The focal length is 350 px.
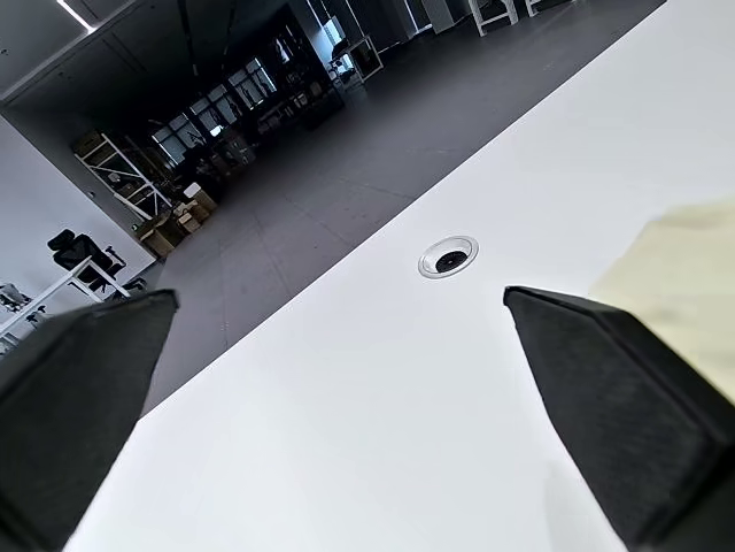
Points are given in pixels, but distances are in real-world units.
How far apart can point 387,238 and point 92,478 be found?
1.564ft

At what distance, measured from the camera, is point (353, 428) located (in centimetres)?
28.6

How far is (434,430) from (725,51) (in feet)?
1.826

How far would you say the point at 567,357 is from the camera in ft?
0.238

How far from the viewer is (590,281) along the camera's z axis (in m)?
0.267

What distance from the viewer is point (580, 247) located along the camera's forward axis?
299mm

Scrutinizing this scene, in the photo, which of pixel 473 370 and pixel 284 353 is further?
pixel 284 353

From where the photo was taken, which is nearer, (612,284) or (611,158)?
(612,284)

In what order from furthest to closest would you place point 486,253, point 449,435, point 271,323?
point 271,323
point 486,253
point 449,435

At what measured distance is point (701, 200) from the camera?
267 mm

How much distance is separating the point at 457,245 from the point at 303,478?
284 mm

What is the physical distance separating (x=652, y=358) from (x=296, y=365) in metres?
0.379

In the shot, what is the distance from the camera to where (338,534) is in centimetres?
22.6

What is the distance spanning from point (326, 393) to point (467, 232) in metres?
0.244

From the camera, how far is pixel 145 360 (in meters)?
0.084

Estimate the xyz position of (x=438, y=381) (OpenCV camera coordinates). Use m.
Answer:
(0.057, 0.071, 0.274)

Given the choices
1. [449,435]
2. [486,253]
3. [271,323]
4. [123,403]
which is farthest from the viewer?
[271,323]

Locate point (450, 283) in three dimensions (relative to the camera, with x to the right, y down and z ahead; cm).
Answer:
(8.8, -0.8, 35.7)

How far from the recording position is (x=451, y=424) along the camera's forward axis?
0.783ft

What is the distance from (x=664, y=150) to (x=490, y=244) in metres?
0.180

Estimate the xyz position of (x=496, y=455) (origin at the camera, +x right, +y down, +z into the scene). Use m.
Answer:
(0.078, 0.098, 0.207)

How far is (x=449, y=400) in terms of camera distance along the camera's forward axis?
25.4 cm

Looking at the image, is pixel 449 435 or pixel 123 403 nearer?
pixel 123 403
